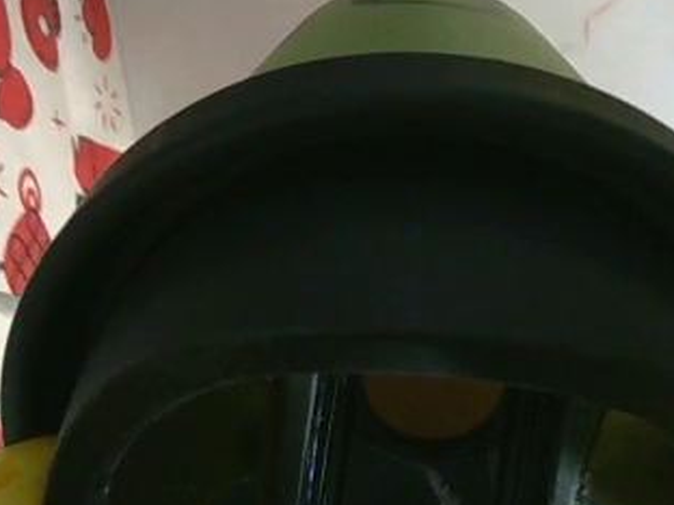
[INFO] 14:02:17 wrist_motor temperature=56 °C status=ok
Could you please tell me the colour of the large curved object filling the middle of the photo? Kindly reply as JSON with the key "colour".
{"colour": "black"}

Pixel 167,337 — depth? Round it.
7 cm

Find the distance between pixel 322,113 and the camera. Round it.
7 cm

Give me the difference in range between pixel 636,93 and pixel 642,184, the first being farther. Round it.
28 cm

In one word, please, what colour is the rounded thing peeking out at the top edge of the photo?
Green

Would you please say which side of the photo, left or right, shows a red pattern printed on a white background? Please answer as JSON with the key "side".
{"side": "left"}

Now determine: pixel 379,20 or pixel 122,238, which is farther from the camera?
pixel 379,20

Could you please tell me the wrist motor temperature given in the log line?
It is 56 °C.

